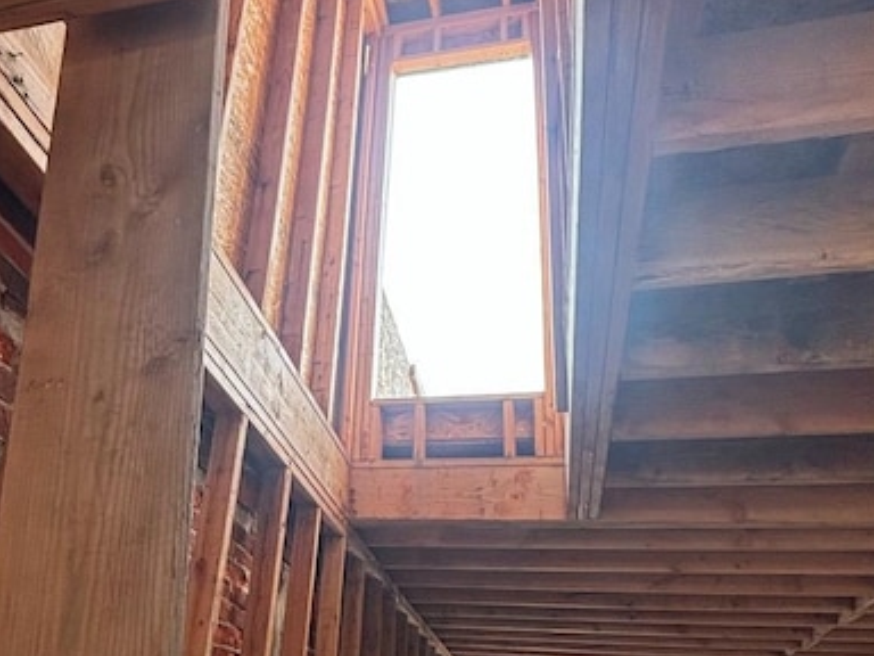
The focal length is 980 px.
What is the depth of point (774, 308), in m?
1.947
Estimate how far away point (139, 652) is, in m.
0.834
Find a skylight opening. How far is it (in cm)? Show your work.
Location: (460, 235)
Endpoints: (456, 395), (470, 62)
Size in pixels = √((470 - 456)² + (395 - 62)²) = 333 px
Real size ≈ 142.8 cm
Depth = focal length · real size / size in pixels = 980 · 142.8 / 333 = 420.3 cm
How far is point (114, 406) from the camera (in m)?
0.903
